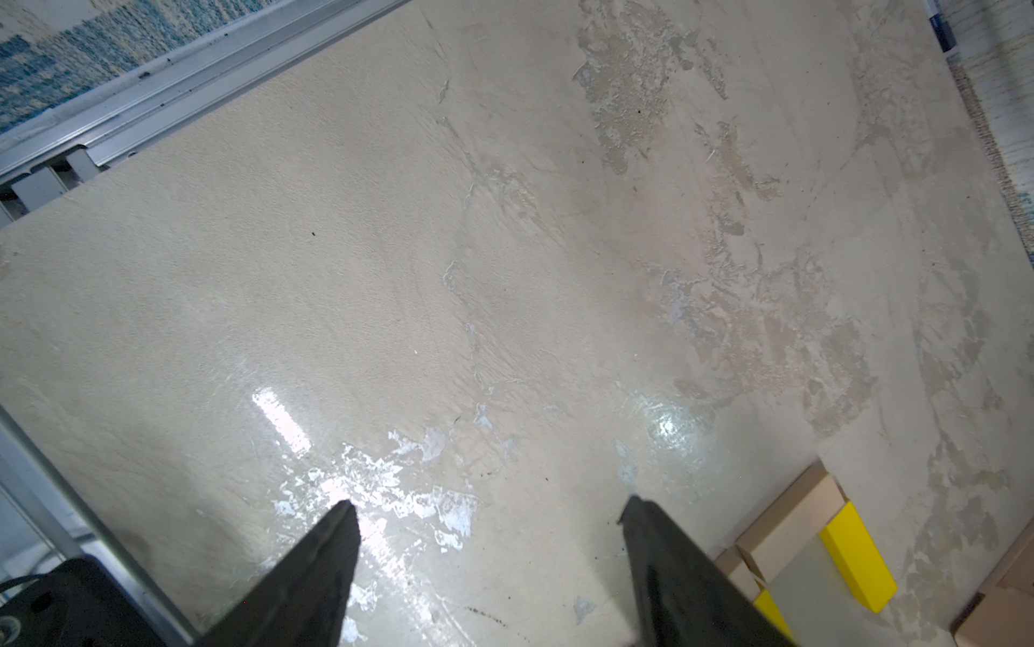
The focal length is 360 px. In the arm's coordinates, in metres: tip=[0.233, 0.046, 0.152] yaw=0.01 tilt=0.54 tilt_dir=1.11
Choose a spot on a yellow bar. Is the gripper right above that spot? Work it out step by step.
Yellow bar: pixel (849, 542)
Spot straight below the gripper: (447, 401)
Offset right in the picture ≈ 0.313 m
Offset up in the picture ≈ -0.118 m
Picture right, in the arm's axes = (cos(yaw), sin(yaw)) = (cos(0.01), sin(0.01)) = (1.000, 0.010)
Picture up, in the arm's axes = (-sin(yaw), cos(yaw)) = (-0.010, 1.000)
Move = offset right * picture right + offset up * picture up = 0.313 * (1.000, 0.010) + (-0.118) * (-0.010, 1.000) = (0.314, -0.115) m
Goal = tip + move = (0.233, 0.046) + (0.314, -0.115) = (0.547, -0.069) m
Distance to move = sqrt(0.314^2 + (-0.115)^2) = 0.334 m
Lined up (within 0.02 m)? 0.334 >= 0.02, so no
